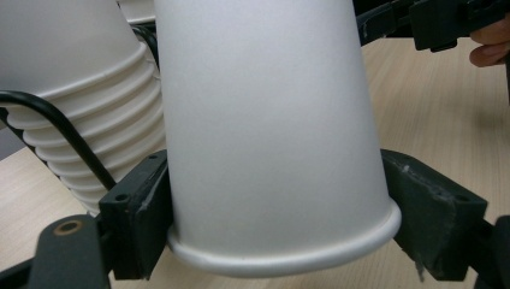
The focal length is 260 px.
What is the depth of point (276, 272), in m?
0.059
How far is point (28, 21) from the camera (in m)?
0.111
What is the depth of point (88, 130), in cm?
13.6
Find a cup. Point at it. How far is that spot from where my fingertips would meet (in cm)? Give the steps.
Where the fingertips would meet: at (278, 159), depth ≈ 11.2 cm
Cup: at (271, 131), depth ≈ 6.1 cm
Forward = object depth - fingertip depth = 6.1 - 11.2 = -5.1 cm
Right of the fingertips ≈ -0.7 cm
Down from the fingertips ≈ -0.9 cm
Distance = √(forward² + right² + down²) = √((-5.1)² + (-0.7)² + (-0.9)²) = 5.2 cm
